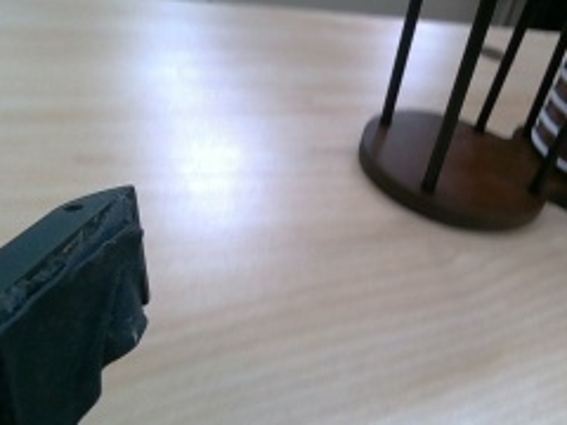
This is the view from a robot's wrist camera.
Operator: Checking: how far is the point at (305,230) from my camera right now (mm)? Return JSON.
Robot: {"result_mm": 227}
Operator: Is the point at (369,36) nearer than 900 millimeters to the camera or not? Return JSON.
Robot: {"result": true}
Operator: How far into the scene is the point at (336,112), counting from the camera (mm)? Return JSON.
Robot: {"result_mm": 326}
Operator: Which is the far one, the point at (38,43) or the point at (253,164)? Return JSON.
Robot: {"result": "point at (38,43)"}
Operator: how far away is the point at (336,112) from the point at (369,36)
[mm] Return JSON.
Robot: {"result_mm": 180}
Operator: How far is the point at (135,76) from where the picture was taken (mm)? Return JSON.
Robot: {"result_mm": 318}
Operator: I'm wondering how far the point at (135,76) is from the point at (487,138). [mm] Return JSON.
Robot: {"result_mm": 217}
